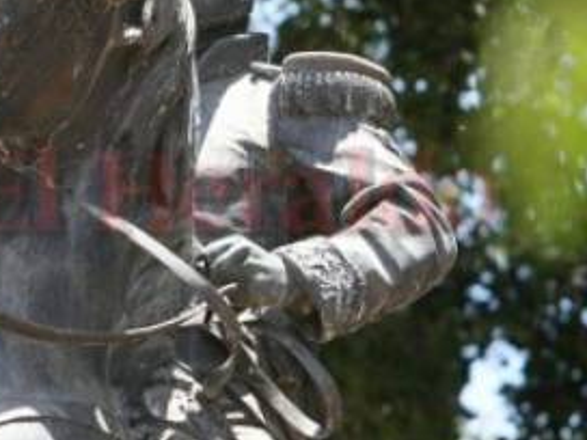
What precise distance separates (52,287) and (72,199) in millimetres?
184

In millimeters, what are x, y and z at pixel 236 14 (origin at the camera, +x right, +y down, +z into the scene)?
(-117, -421, 12216)

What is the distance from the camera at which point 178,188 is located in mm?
10441

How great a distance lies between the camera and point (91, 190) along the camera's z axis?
1018cm

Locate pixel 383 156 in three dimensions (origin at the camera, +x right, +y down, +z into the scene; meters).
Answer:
(0.17, -0.12, 11.60)

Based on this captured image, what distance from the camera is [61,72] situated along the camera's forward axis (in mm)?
10016

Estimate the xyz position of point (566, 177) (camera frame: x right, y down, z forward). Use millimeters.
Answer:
(1046, -161, 22922)

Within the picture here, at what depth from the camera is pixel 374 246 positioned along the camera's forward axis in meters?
11.2

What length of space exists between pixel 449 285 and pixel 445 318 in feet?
1.17

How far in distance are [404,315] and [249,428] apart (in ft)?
40.5

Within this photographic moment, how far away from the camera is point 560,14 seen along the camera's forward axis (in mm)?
21392

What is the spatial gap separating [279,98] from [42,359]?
190 centimetres

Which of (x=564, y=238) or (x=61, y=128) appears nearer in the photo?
(x=61, y=128)

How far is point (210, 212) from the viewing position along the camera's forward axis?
11496 mm

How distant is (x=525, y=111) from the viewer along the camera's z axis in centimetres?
2254

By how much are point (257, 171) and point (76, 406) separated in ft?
5.88

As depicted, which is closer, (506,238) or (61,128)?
(61,128)

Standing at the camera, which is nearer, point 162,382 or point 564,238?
point 162,382

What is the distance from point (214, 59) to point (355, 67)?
0.36 meters

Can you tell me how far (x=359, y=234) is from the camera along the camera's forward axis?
11215mm

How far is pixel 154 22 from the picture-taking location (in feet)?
33.5
